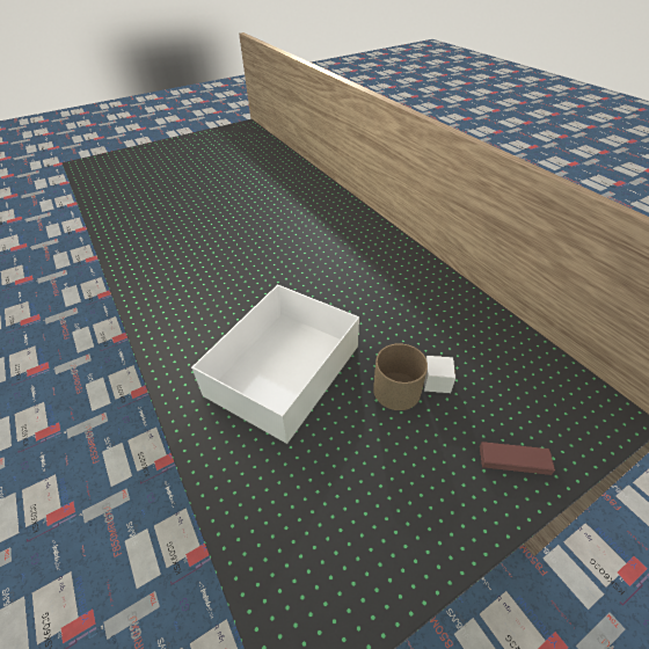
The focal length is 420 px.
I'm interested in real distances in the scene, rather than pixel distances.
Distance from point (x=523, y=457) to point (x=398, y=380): 25 cm
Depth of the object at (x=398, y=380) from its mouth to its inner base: 8 cm
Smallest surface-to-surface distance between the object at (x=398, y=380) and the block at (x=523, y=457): 13 cm
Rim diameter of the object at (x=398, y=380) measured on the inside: 9 cm
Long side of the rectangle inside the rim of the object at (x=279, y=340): 26 cm
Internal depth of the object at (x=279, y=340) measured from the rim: 9 cm
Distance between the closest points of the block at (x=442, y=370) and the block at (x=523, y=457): 11 cm
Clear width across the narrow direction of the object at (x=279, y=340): 19 cm
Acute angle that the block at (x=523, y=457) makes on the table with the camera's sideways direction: 7°
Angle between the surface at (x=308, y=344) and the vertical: 90°
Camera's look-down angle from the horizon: 46°
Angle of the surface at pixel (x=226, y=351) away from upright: 0°
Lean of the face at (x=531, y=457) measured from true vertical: 90°
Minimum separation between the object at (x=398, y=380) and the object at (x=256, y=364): 7 cm
